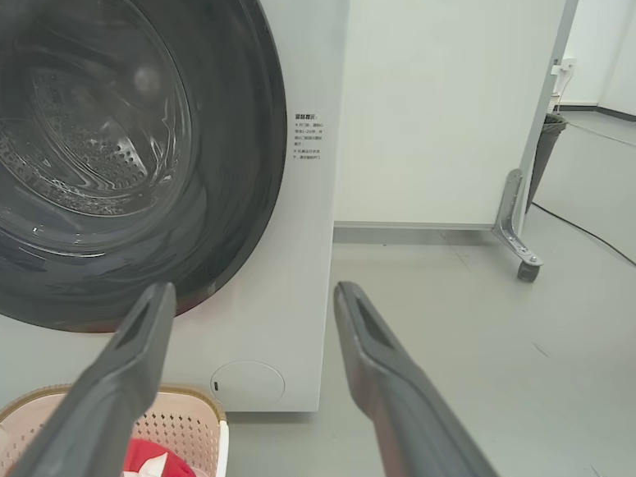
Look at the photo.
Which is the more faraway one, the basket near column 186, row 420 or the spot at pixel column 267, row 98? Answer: the basket near column 186, row 420
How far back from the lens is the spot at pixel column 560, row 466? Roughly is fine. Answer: 59 centimeters
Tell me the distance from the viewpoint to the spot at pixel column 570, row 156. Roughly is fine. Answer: 232 centimeters
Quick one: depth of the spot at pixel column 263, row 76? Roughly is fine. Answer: 40 centimeters
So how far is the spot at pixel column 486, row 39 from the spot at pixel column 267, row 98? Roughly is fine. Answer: 79 centimeters
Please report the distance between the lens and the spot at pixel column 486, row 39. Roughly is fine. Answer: 100 centimeters
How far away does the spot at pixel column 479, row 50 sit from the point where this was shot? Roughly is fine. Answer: 101 centimeters
